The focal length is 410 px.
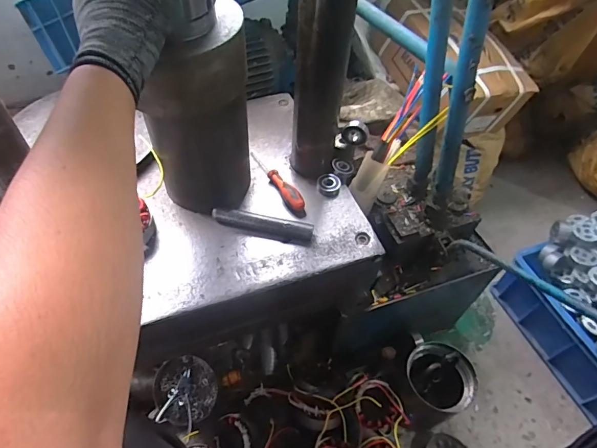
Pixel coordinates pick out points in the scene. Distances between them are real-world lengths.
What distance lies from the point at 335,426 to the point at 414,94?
1.920 ft

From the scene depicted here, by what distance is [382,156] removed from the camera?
675 mm

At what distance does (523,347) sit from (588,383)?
129mm

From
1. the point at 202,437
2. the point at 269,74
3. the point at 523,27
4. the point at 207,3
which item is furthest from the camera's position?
the point at 523,27

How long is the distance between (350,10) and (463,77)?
178 millimetres

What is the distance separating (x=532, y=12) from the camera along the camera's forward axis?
101.9cm

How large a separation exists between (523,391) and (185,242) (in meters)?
0.805

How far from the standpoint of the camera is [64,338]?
167mm

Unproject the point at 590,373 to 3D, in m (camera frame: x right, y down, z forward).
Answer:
(0.565, 0.292, 0.854)

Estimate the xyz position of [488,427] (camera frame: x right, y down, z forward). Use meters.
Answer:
(0.382, 0.413, 0.866)

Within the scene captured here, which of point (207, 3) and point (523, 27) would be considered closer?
point (207, 3)

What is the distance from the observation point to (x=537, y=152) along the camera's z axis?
1294 mm

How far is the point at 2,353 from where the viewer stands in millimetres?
152

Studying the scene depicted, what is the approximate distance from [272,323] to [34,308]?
726mm

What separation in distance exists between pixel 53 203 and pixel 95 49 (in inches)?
6.13

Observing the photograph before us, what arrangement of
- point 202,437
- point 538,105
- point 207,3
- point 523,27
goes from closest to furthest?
point 207,3
point 202,437
point 523,27
point 538,105

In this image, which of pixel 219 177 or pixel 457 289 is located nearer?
pixel 219 177

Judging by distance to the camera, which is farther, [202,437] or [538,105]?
[538,105]

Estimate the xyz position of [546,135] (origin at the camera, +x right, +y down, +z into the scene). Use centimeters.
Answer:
(74.4, -26.9, 131.2)

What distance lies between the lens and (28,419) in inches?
5.86

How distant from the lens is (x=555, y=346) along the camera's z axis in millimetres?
924

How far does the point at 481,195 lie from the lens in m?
1.179

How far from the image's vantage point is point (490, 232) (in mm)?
1183
